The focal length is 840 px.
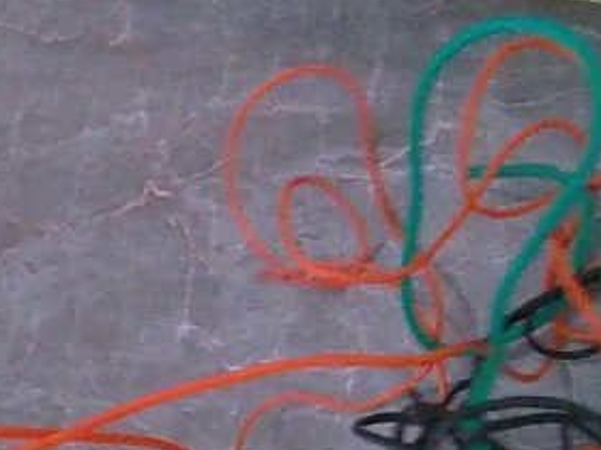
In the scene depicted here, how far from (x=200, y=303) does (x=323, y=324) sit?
4.6 centimetres

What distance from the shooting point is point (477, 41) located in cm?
23.2

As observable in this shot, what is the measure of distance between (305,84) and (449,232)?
70 millimetres

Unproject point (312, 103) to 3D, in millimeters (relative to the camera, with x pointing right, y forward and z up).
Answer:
(3, 258, 37)

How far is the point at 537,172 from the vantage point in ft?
0.70

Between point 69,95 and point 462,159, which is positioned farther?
point 69,95

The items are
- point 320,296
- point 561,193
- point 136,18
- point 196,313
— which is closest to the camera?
point 561,193

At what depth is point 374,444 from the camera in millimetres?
217

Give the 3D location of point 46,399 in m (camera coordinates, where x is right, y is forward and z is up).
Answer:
(-0.091, 0.291, -0.062)

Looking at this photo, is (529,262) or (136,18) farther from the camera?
(136,18)

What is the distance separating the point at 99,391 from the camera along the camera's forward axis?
0.910ft

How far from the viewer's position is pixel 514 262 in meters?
0.21

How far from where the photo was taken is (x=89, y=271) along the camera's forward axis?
0.967 feet

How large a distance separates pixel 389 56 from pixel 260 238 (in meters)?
0.07

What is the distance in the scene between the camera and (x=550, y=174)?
21.1cm

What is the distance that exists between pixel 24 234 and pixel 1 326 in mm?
37

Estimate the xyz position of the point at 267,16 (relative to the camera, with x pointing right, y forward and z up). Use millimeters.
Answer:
(-11, 277, 68)

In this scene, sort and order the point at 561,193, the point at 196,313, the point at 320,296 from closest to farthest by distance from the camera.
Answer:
the point at 561,193, the point at 320,296, the point at 196,313

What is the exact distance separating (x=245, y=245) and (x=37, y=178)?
111mm

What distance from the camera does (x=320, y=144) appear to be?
252 mm

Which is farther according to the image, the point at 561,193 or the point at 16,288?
the point at 16,288

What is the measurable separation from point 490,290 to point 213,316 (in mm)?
88

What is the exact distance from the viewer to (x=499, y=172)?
0.718ft
